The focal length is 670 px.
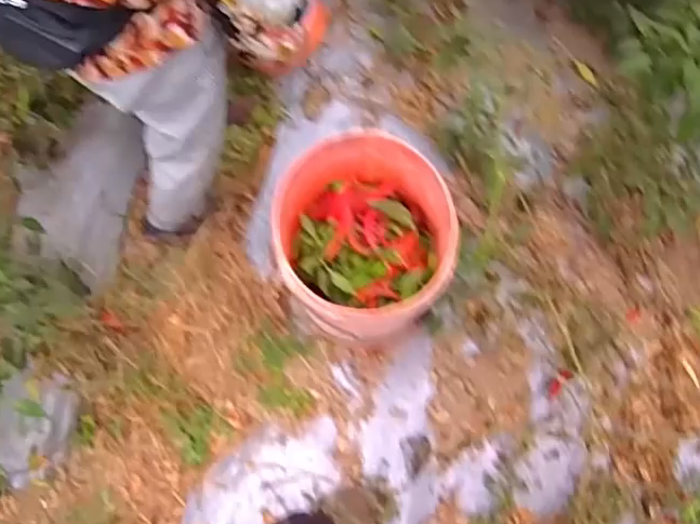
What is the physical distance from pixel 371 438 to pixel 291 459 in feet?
0.555

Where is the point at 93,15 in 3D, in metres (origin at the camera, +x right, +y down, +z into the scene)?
(-0.310, -0.332, 0.773)

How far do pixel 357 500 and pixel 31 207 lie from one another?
1.000 metres

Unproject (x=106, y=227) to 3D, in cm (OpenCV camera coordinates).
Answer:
(-57.4, -9.3, 150.9)

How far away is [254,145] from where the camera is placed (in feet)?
5.130

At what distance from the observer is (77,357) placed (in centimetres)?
137.0

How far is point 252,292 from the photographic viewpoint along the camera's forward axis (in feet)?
4.696

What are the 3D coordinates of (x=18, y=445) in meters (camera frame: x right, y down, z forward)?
(-0.720, 0.393, 1.281)

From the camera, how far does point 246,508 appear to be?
125.0cm

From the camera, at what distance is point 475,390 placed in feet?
4.369

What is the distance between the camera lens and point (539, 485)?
4.170 feet

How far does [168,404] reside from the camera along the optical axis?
138.1cm

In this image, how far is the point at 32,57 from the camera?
2.722ft

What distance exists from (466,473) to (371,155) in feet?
2.122

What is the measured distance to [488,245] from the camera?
133.1cm
